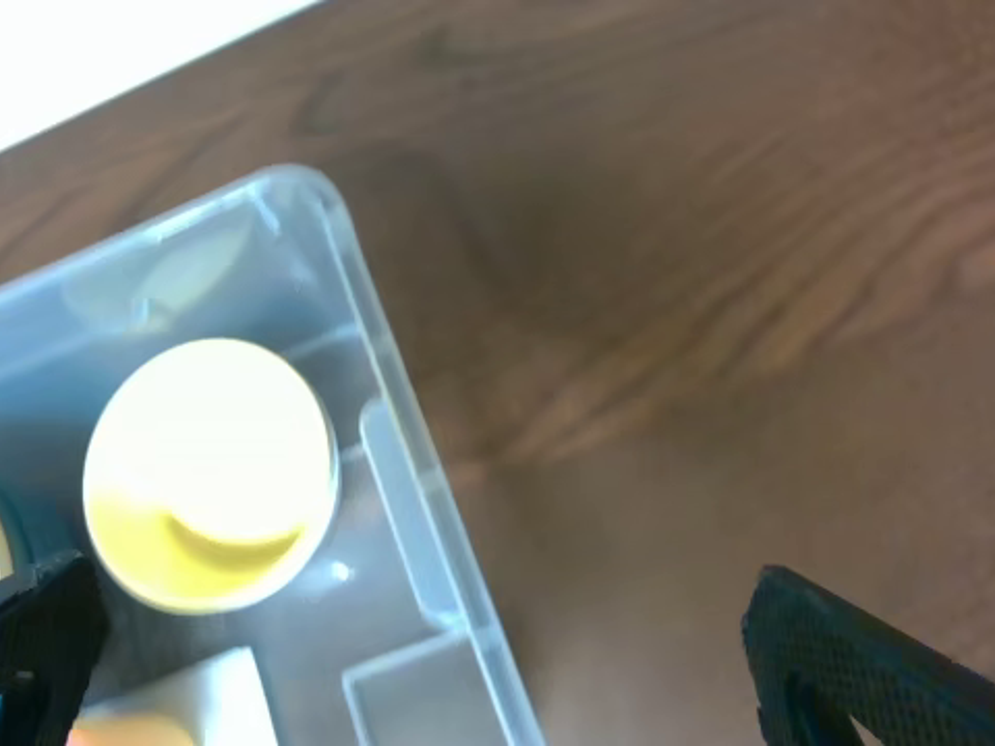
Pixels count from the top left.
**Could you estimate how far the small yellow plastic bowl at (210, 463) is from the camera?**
34.1 centimetres

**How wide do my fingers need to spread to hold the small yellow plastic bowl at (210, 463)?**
11.5 centimetres

